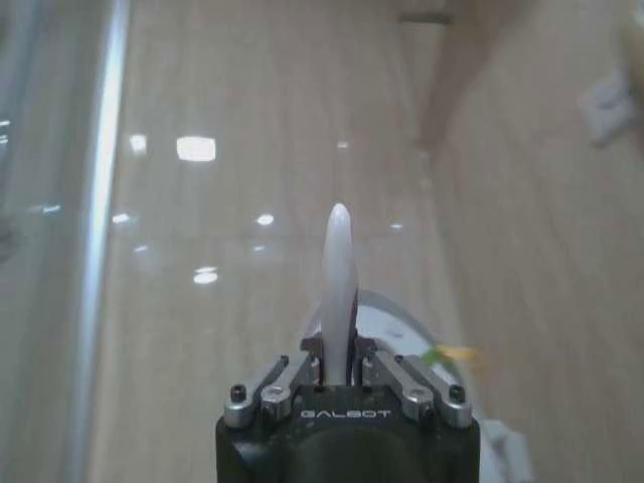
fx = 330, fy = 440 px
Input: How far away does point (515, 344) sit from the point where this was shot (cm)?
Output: 93.9
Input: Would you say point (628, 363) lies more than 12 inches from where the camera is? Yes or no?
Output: Yes.
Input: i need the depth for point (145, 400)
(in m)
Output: 0.819
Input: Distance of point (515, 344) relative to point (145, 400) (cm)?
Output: 101.7
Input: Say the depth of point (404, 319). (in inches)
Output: 29.9
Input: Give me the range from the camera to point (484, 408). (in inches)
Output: 41.3
